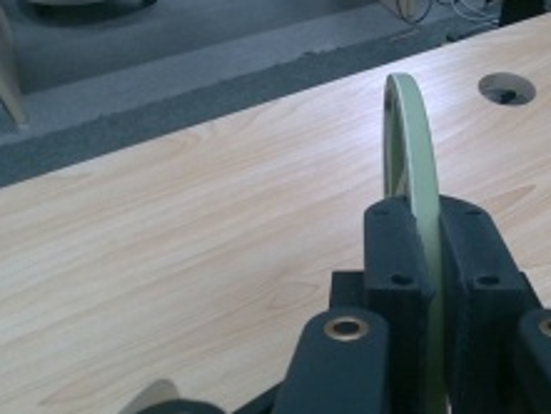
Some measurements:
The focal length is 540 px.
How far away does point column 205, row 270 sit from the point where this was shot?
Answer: ~346 mm
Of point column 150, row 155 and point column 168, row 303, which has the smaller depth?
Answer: Point column 168, row 303
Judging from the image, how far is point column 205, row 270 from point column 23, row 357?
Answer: ~106 mm
